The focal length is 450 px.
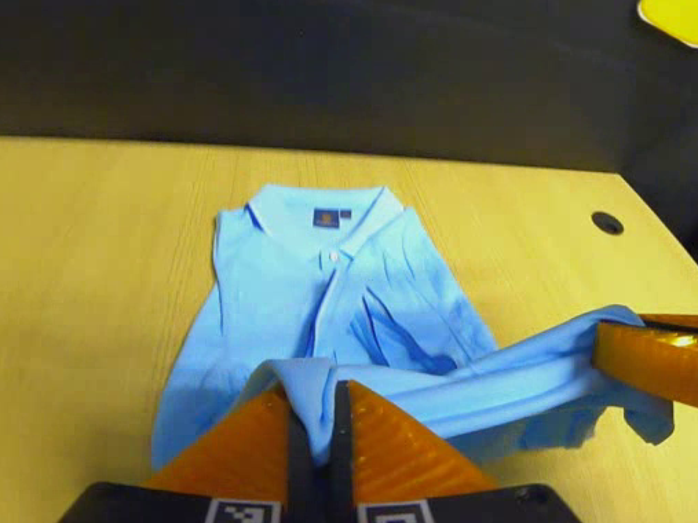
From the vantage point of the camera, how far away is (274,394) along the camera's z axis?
136 mm

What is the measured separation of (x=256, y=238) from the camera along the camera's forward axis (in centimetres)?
41.9

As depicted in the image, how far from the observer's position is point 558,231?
51.5cm

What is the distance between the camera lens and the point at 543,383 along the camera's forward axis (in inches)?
6.41

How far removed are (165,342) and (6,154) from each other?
0.383 m

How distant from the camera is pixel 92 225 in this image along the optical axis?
0.392 metres

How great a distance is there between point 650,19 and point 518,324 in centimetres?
44.7

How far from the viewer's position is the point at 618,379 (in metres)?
0.162

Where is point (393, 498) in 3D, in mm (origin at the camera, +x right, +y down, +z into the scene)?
(10, 59, 83)

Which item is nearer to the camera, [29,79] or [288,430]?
[288,430]

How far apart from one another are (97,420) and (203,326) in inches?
4.80

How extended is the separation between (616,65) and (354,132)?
360mm

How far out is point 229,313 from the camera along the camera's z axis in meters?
0.349

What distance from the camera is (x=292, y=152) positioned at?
1.756 feet

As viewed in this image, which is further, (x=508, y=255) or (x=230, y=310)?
(x=508, y=255)

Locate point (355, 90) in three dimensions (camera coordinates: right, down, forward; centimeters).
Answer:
(0.8, -20.8, 44.8)

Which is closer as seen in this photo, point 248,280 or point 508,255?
point 248,280

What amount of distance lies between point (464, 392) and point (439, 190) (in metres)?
0.416

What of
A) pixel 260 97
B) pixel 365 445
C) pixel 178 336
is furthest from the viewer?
pixel 260 97

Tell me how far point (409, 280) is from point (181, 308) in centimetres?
20.5

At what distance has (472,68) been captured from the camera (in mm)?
433

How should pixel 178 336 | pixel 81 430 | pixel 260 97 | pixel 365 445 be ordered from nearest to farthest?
pixel 365 445 < pixel 81 430 < pixel 178 336 < pixel 260 97

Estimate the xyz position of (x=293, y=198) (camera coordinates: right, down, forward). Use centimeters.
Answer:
(-6.0, -7.6, 47.6)
